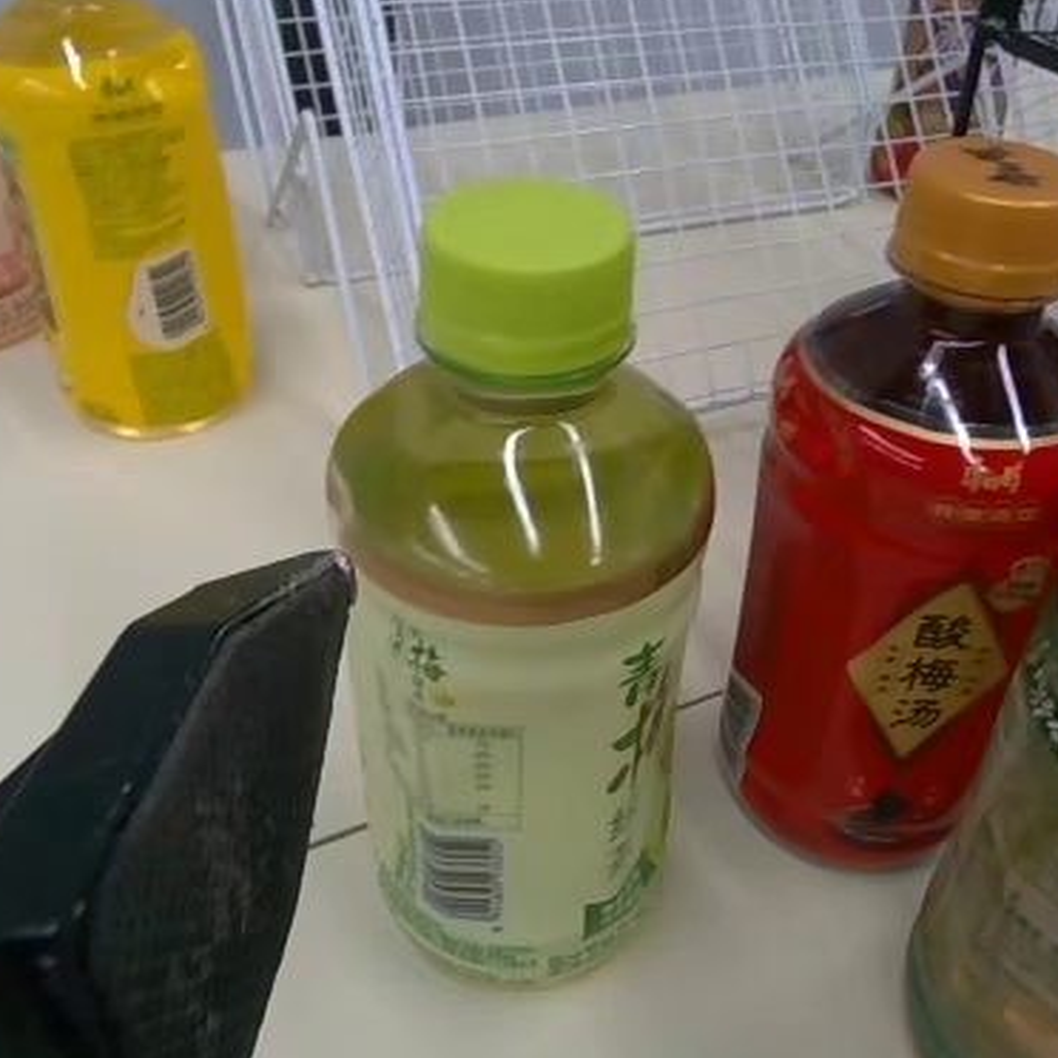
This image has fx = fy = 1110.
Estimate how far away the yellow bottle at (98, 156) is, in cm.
31.0
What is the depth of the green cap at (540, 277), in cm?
15.3
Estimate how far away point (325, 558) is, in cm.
9.8
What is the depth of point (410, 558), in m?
0.17
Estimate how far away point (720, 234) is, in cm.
51.1
